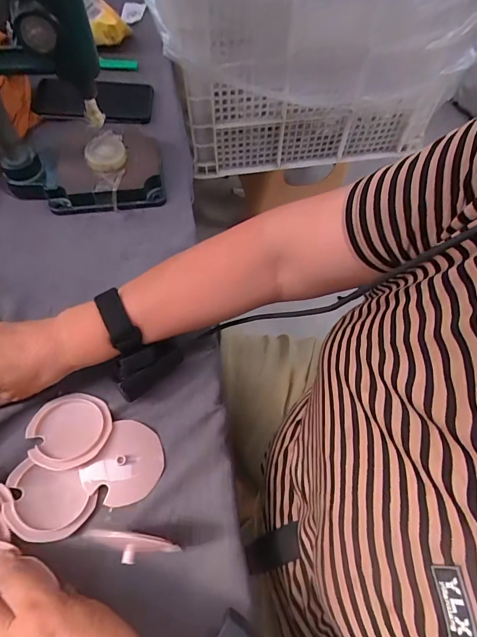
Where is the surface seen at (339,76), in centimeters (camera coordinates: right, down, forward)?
(18.9, -45.5, 73.7)

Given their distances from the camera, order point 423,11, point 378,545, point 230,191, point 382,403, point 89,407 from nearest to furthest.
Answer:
point 378,545, point 382,403, point 89,407, point 423,11, point 230,191

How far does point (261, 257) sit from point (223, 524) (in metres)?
0.245

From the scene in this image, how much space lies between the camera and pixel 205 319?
0.366 meters

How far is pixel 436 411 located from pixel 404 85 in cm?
72.7

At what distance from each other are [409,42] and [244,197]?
0.613 m

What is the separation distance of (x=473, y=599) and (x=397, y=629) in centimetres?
5.3

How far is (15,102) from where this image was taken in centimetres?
51.8

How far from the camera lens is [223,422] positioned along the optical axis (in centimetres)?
39.0

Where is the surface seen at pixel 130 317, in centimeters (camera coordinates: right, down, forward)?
(-9.7, -0.1, 34.6)

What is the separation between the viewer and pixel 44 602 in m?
0.251

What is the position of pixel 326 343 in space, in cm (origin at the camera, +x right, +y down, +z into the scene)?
(8.3, 2.3, 36.2)

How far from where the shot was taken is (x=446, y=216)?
25.9 centimetres

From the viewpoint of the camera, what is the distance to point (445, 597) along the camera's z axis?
0.198 meters

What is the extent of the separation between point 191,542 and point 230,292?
0.227 meters

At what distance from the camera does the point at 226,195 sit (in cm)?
118.4

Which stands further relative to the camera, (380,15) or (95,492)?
(380,15)

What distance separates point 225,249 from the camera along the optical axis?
355mm

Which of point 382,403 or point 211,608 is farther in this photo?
point 211,608

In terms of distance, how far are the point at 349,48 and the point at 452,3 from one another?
161 millimetres

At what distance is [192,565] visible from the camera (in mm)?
335

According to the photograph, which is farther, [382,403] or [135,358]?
[135,358]

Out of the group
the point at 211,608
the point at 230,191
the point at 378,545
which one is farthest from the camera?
the point at 230,191
